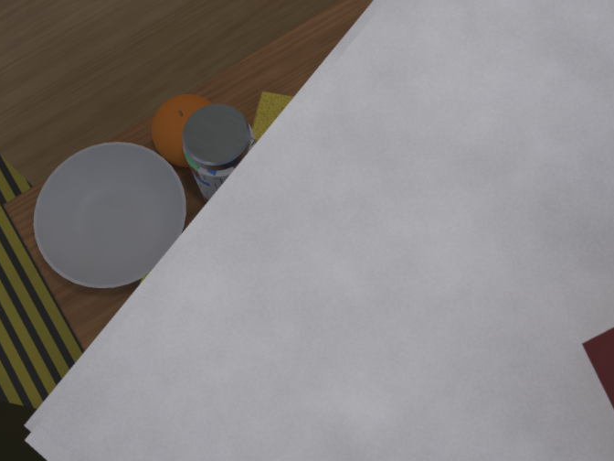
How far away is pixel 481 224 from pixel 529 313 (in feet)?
0.11

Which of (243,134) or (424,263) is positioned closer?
(424,263)

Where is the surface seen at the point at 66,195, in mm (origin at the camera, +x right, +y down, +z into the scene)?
(-242, -35, 715)

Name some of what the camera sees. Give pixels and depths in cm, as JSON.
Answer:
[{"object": "jar", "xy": [216, 144], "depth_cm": 60.3}, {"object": "bowl", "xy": [109, 214], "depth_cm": 72.2}]

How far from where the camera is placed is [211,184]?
63.5 cm

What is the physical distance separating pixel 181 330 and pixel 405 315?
0.242ft

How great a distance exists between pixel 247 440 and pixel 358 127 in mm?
114

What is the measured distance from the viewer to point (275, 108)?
723 mm

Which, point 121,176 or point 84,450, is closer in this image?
point 84,450

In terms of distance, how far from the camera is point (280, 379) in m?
0.23

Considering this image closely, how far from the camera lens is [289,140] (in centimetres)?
25.9

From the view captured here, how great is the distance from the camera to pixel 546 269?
0.792ft

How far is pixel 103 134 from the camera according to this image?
1.09 metres

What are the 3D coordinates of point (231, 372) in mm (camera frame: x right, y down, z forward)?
(-24, 46, 233)

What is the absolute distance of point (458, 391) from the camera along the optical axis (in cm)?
23.0

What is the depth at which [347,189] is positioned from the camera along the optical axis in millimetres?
252

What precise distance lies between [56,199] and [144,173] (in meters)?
0.09

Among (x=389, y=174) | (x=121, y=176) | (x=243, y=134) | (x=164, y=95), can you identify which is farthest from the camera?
(x=164, y=95)
